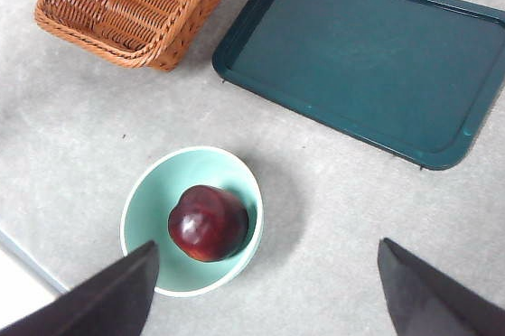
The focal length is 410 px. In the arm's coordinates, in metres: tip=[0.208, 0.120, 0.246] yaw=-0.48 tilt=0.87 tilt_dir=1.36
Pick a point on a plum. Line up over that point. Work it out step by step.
Plum: pixel (208, 222)
Spot straight below the gripper: (355, 315)
Error right in the picture ≈ -0.097 m
Error up in the picture ≈ 0.062 m
Picture right, in the arm's axes = (cos(yaw), sin(yaw)) = (cos(-0.48), sin(-0.48)) = (0.887, -0.462)
Picture up, in the arm's axes = (-sin(yaw), cos(yaw)) = (0.462, 0.887)
Move = error right × picture right + error up × picture up = -0.097 × (0.887, -0.462) + 0.062 × (0.462, 0.887) = (-0.057, 0.100) m
Target = tip + move = (0.208, 0.120) + (-0.057, 0.100) = (0.151, 0.220) m
Length of the move = √((-0.057)² + 0.100²) = 0.115 m
Lined up before the move (within 0.02 m)? 0.115 ≥ 0.02, so no
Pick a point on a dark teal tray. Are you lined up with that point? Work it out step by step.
Dark teal tray: pixel (370, 57)
Spot straight below the gripper: (355, 315)
Error right in the picture ≈ 0.037 m
Error up in the picture ≈ 0.228 m
Picture right, in the arm's axes = (cos(yaw), sin(yaw)) = (cos(-0.48), sin(-0.48)) = (0.887, -0.462)
Picture up, in the arm's axes = (-sin(yaw), cos(yaw)) = (0.462, 0.887)
Move = error right × picture right + error up × picture up = 0.037 × (0.887, -0.462) + 0.228 × (0.462, 0.887) = (0.138, 0.185) m
Target = tip + move = (0.208, 0.120) + (0.138, 0.185) = (0.346, 0.305) m
Length of the move = √(0.138² + 0.185²) = 0.231 m
Lined up (within 0.02 m)? 0.231 ≥ 0.02, so no
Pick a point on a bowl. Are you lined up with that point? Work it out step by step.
Bowl: pixel (143, 209)
Spot straight below the gripper: (355, 315)
Error right in the picture ≈ -0.161 m
Error up in the picture ≈ 0.081 m
Picture right, in the arm's axes = (cos(yaw), sin(yaw)) = (cos(-0.48), sin(-0.48)) = (0.887, -0.462)
Picture up, in the arm's axes = (-sin(yaw), cos(yaw)) = (0.462, 0.887)
Move = error right × picture right + error up × picture up = -0.161 × (0.887, -0.462) + 0.081 × (0.462, 0.887) = (-0.105, 0.146) m
Target = tip + move = (0.208, 0.120) + (-0.105, 0.146) = (0.103, 0.266) m
Length of the move = √((-0.105)² + 0.146²) = 0.180 m
Lined up (within 0.02 m)? 0.180 ≥ 0.02, so no
